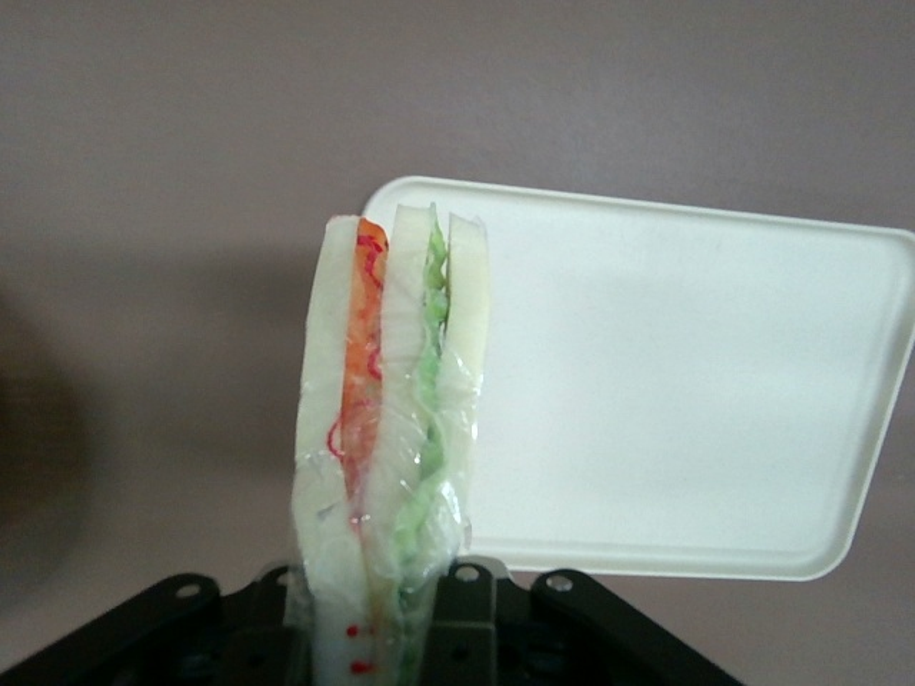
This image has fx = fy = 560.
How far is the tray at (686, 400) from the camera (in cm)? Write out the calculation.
True size ≈ 27.0 cm
Opposite edges: (606, 573), (648, 203)
Size in pixels = sqrt((648 - 606)^2 + (573 - 203)^2) = 372 px
Depth = focal length * true size / size in pixels = 560 * 27.0 / 372 = 40.6 cm
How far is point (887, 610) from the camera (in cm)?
44.4
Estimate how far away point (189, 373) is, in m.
0.36
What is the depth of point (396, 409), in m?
0.12
